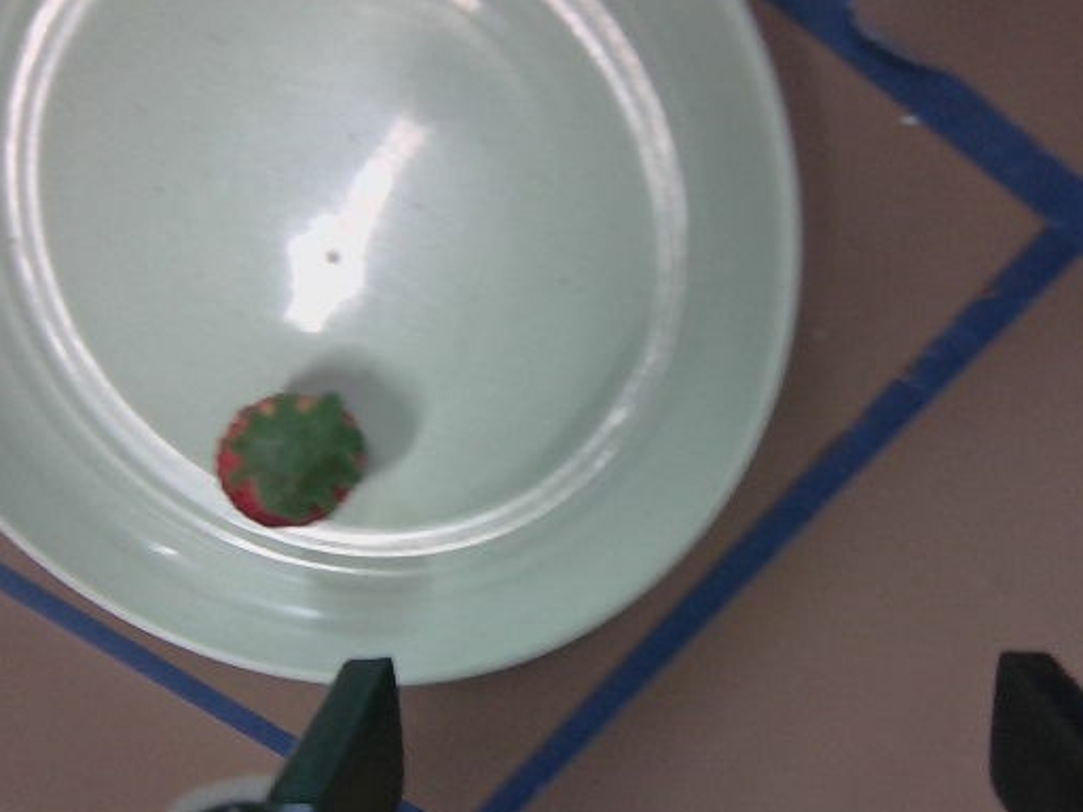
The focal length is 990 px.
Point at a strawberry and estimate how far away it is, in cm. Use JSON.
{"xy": [292, 449], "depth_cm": 20.8}
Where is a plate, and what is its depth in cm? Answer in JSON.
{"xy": [451, 178], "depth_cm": 20.0}
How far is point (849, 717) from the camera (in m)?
0.25
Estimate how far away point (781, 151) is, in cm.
17.0
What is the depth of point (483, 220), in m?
0.20
